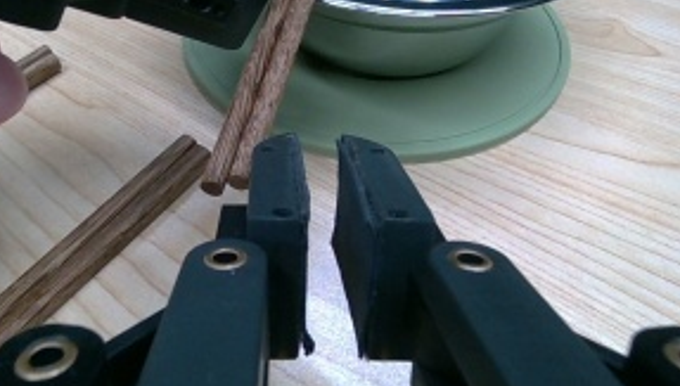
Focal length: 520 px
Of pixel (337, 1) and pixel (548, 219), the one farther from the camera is pixel (548, 219).
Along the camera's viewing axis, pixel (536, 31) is 22.2 cm out.
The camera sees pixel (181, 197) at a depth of 16.1 cm.
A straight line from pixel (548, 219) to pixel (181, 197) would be 11.4 cm long.
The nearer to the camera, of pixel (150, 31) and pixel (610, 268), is pixel (610, 268).
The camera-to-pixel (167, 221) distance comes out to 15.5 cm.
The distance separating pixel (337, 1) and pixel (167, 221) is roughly 8.3 cm.
